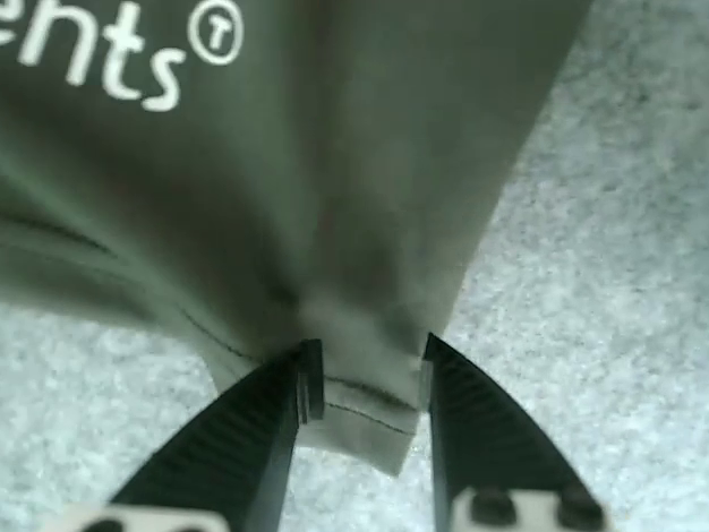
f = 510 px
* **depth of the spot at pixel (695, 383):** 6.3in
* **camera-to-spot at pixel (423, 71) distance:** 4.4in
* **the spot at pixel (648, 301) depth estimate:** 5.8in
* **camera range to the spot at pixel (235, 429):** 3.9in
